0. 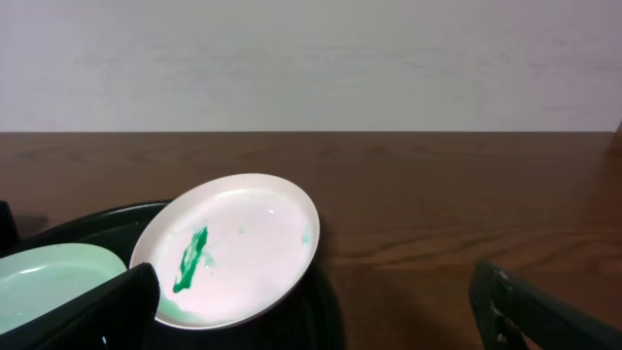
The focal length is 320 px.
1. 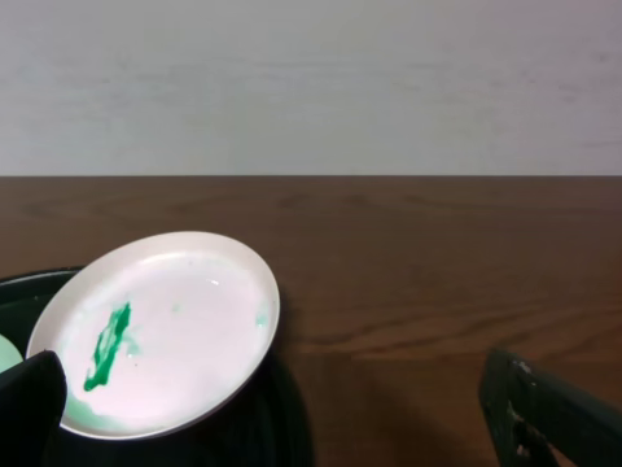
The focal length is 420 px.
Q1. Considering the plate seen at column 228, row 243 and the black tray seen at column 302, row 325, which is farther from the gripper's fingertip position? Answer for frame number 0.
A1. plate

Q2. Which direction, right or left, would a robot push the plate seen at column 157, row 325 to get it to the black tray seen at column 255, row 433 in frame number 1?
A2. right

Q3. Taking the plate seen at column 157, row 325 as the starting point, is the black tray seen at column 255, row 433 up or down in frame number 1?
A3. down

